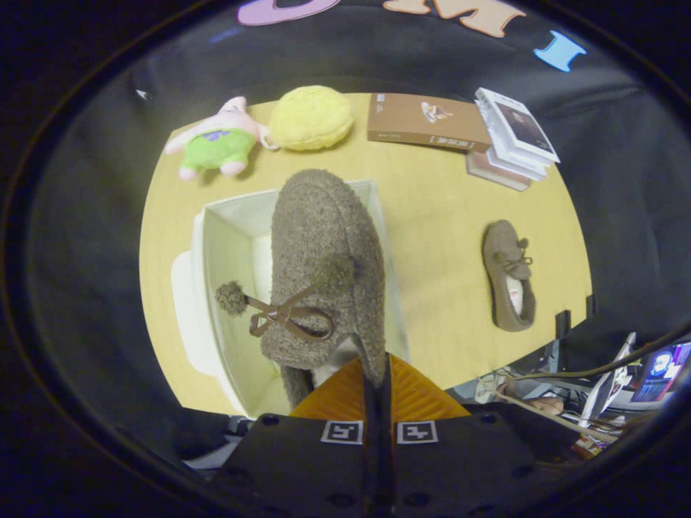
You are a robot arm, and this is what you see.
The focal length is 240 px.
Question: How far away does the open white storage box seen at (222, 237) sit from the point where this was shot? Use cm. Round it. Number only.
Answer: 27

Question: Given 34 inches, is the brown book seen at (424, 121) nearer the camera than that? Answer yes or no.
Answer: Yes

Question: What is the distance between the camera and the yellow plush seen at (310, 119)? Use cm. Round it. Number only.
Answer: 34

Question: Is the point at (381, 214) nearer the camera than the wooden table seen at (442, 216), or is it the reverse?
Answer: point at (381, 214)

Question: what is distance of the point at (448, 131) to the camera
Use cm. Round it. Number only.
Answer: 39

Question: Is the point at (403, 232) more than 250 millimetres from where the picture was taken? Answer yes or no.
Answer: Yes

